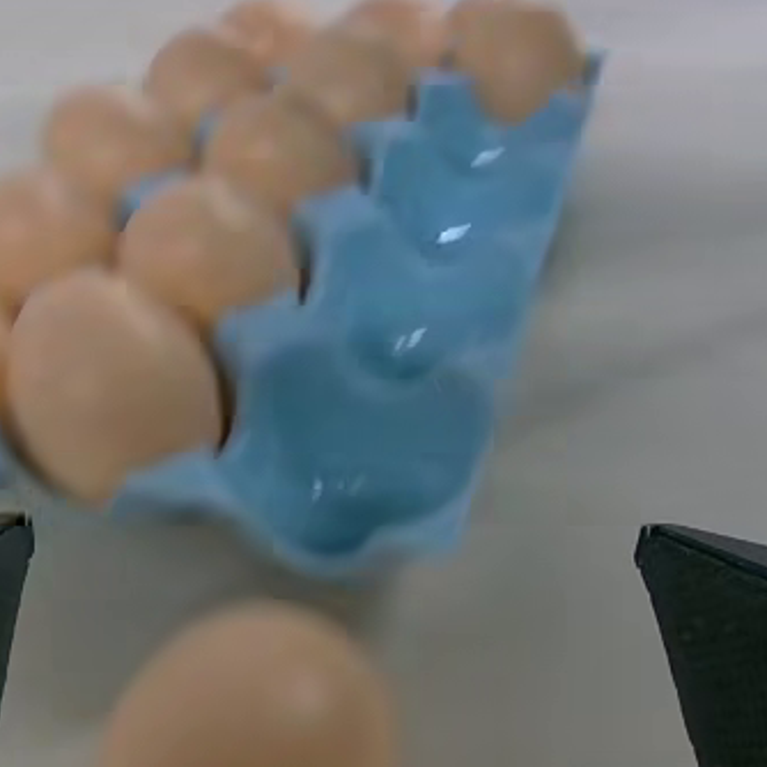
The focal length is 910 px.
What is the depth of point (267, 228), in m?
0.208
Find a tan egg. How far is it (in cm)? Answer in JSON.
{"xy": [113, 375], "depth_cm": 17.4}
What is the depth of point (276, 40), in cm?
30.3
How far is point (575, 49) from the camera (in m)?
0.284
